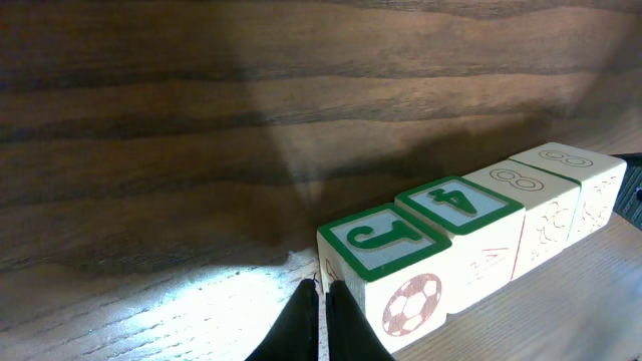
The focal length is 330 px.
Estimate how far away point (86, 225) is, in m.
0.074
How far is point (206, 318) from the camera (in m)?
0.097
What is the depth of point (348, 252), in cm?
8.9
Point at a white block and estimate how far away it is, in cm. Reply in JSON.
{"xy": [547, 195], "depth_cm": 10.6}
